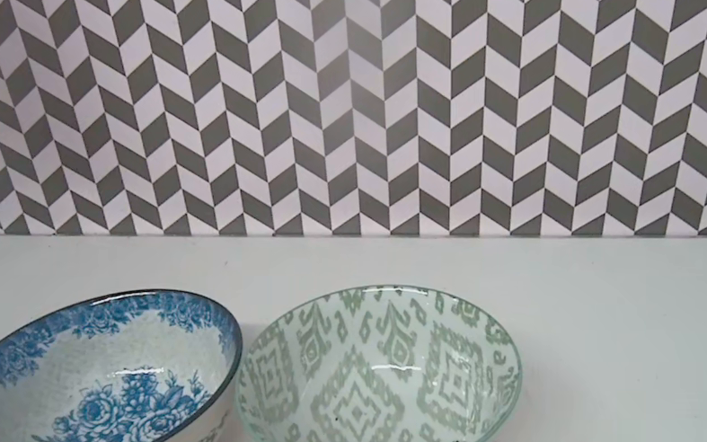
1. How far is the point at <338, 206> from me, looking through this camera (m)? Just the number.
0.490
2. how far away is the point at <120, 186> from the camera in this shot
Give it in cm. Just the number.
50.3
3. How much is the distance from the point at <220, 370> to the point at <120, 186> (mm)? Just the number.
269
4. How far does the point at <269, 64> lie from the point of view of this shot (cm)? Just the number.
45.7
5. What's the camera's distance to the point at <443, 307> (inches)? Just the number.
11.0
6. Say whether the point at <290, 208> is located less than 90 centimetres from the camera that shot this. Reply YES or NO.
YES
